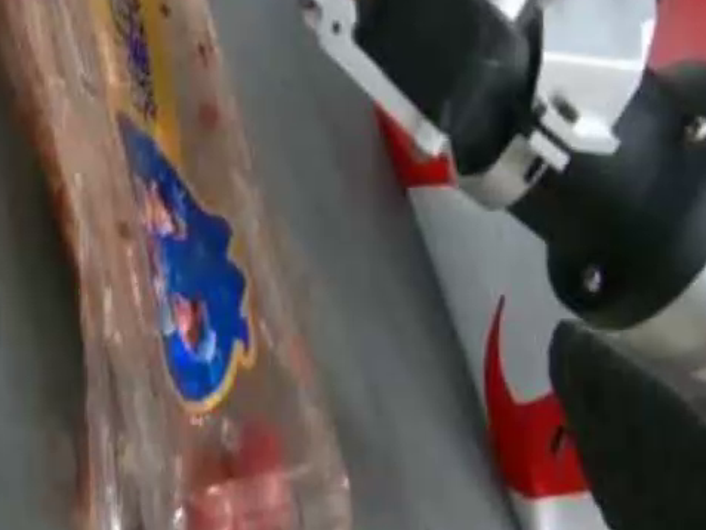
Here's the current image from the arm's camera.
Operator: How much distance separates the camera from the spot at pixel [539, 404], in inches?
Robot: around 17.6 in
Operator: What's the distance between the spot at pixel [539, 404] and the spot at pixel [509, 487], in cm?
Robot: around 4.1 cm
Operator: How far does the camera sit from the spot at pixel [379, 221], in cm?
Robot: around 46.3 cm
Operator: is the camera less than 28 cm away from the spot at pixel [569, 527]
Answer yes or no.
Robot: no
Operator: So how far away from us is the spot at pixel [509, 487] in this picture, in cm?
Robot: around 44.6 cm
